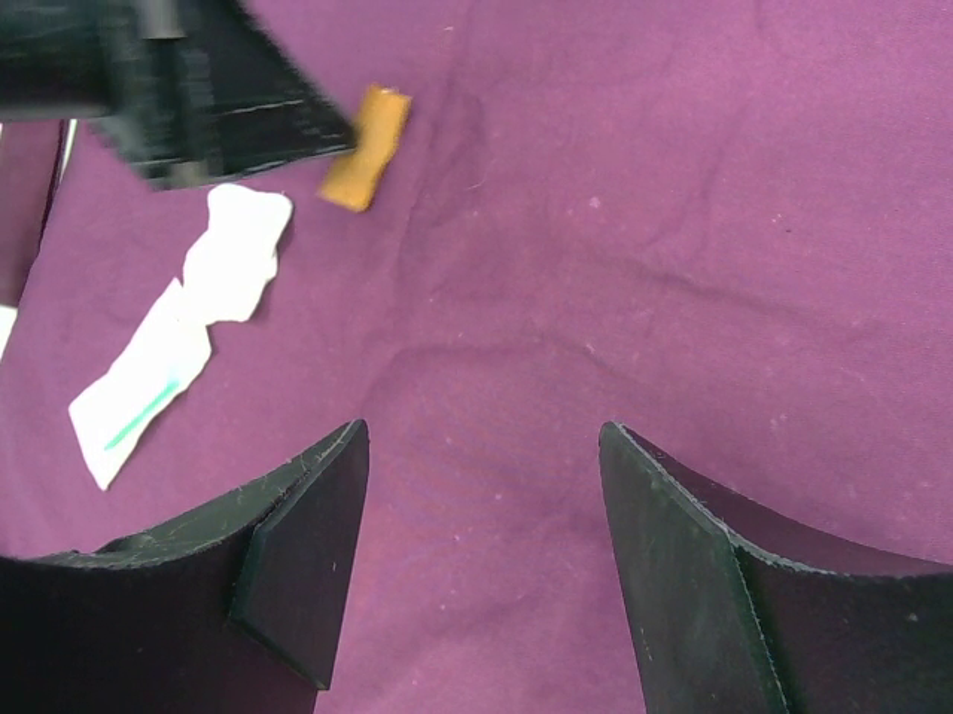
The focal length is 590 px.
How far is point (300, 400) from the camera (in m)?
0.286
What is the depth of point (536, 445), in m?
0.229
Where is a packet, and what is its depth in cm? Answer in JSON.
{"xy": [179, 335], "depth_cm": 32.9}
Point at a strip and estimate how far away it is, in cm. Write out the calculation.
Location: (367, 146)
Edges: (341, 205), (395, 91)
Span in pixels = sqrt((395 - 341)**2 + (205 - 91)**2) = 126 px
True span ~ 5.8 cm
Depth = focal length * true span / span in pixels = 590 * 5.8 / 126 = 27.2 cm
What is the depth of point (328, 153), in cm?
26.1
